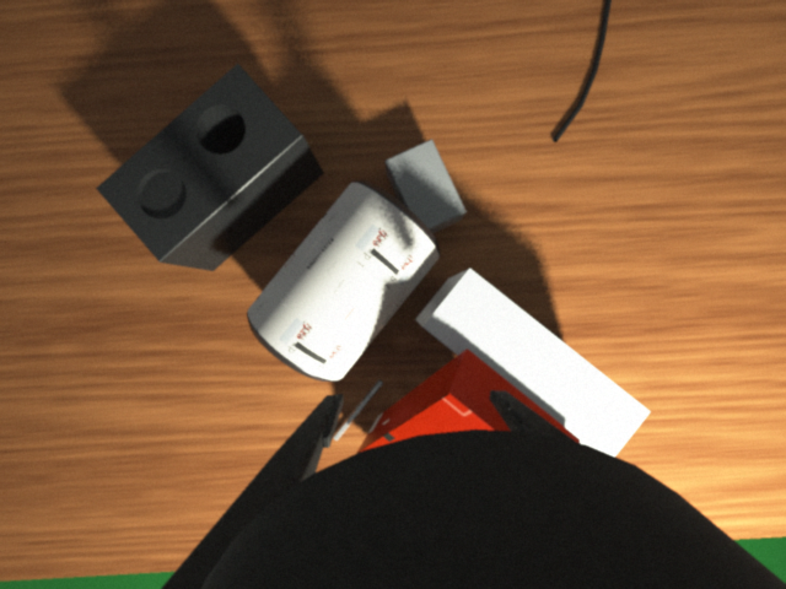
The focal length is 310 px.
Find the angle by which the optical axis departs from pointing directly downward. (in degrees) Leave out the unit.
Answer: 2
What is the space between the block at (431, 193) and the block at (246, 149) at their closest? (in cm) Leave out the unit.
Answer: 4.9
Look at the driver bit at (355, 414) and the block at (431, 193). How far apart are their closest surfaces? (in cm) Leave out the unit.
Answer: 11.1
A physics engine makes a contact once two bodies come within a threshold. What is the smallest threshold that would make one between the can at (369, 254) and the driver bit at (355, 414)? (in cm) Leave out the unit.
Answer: 3.2
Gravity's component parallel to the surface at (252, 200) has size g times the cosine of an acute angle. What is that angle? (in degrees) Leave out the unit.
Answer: 0
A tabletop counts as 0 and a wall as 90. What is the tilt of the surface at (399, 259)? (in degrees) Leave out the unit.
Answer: 34
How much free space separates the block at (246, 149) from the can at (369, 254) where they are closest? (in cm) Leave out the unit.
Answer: 3.7
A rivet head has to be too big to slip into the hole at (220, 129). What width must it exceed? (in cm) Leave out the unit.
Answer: 3.1
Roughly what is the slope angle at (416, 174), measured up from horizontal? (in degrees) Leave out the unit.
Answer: 0
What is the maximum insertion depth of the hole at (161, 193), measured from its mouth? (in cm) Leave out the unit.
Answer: 0.4
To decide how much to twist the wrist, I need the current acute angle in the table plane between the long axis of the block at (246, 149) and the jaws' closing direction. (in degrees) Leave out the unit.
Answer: 40
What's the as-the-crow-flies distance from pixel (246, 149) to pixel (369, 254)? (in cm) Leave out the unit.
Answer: 10.4
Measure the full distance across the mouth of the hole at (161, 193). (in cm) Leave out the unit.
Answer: 3.1
